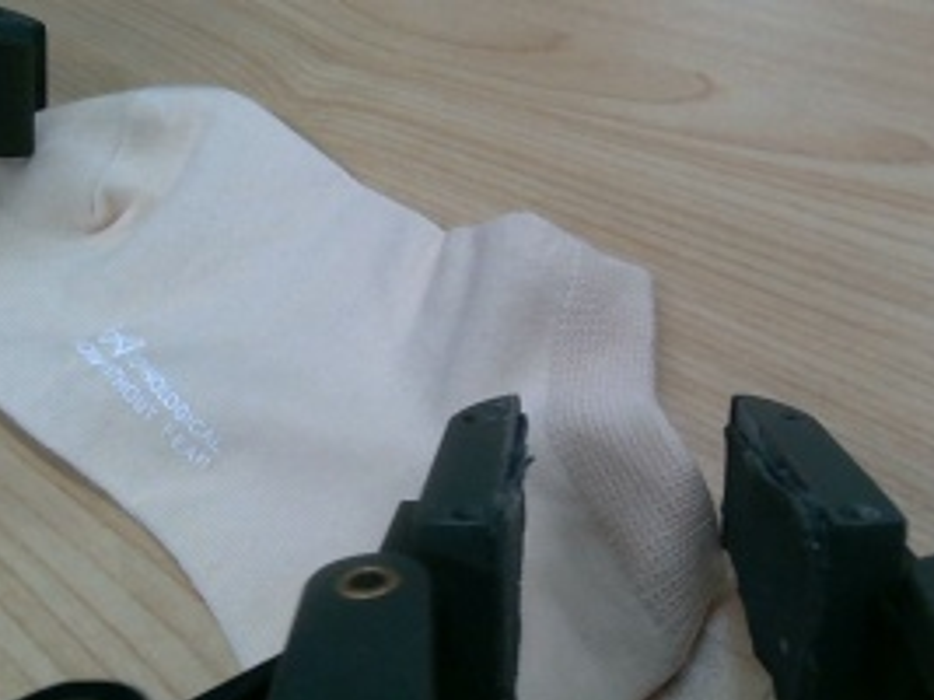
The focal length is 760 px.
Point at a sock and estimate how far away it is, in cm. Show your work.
Location: (229, 327)
Opposite edges: (172, 554), (524, 214)
Span in pixels = sqrt((524 - 172)^2 + (554 - 214)^2) = 489 px
Physical span: about 8.7 cm
Depth = focal length * physical span / span in pixels = 760 * 8.7 / 489 = 13.5 cm
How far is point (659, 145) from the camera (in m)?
0.163
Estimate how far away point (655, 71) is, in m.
0.176
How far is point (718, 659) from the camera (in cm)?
10.6
